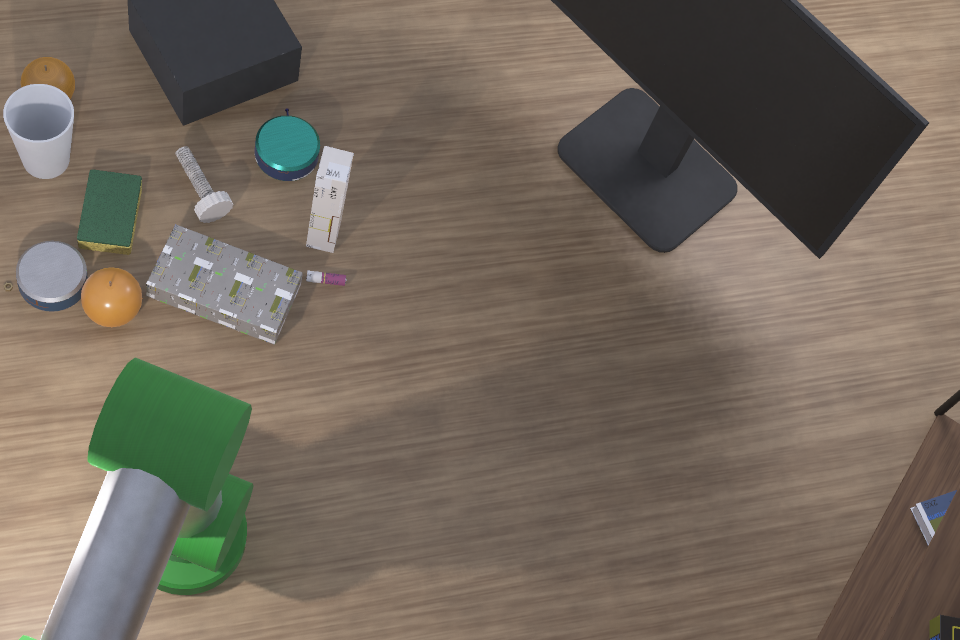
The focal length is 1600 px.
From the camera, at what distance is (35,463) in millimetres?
1905

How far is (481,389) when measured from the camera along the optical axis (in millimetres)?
2040

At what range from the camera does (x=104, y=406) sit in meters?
1.44

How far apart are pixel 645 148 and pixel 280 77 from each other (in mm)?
506

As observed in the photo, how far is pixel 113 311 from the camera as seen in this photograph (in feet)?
6.37

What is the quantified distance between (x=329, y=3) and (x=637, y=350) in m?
0.66

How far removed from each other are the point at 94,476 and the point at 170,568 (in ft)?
0.52

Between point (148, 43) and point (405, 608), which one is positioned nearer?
point (405, 608)

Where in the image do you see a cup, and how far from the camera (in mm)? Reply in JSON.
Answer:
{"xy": [39, 123], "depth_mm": 2049}

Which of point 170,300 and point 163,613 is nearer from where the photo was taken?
point 163,613

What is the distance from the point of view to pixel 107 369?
196.9 centimetres

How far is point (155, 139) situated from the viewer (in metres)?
2.11

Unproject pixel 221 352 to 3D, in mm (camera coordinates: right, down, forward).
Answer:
(-323, 41, 2003)

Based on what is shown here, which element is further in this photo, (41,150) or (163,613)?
(41,150)

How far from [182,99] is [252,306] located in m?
0.30

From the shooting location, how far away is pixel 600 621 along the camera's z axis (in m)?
1.94

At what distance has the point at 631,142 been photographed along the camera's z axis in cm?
222.1

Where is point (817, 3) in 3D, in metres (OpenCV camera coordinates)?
(0.504, -0.472, 2.389)

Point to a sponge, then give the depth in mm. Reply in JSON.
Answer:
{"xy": [109, 212], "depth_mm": 2024}
